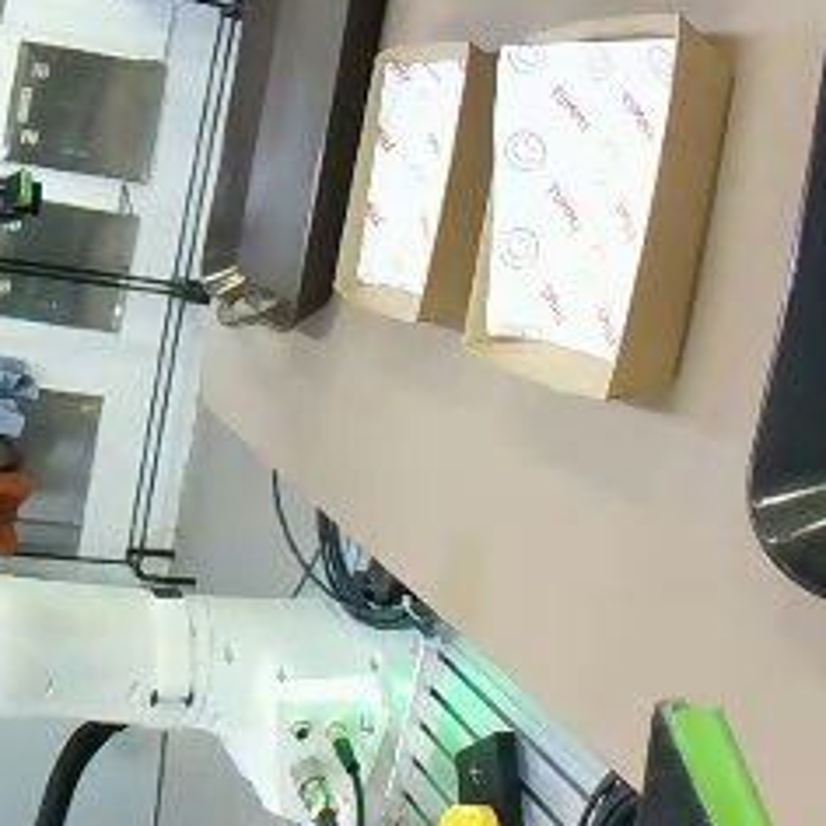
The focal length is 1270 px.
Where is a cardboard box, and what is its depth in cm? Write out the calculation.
Pixel: (614, 131)
Opposite edges: (569, 390), (622, 20)
Size in the image = √((622 - 569)² + (390 - 20)²) = 374 px
Actual size ≈ 15.1 cm
Depth = focal length × actual size / size in the image = 1270 × 15.1 / 374 = 51.3 cm
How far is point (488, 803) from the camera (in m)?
0.801
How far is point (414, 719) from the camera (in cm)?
92.8
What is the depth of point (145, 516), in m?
4.500
